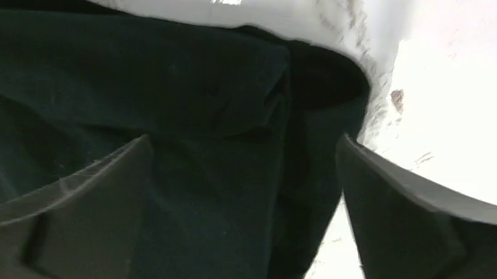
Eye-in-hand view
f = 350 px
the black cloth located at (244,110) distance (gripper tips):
1.6 centimetres.
